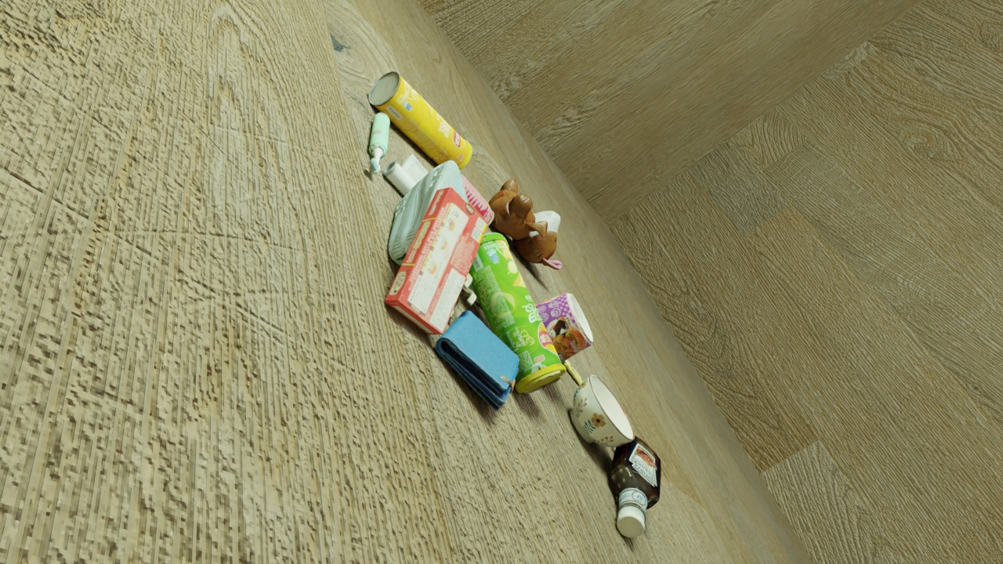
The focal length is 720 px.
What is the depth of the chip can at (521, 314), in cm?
97.2
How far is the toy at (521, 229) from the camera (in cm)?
145.5
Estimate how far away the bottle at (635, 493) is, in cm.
103.0
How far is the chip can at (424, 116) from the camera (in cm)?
128.0
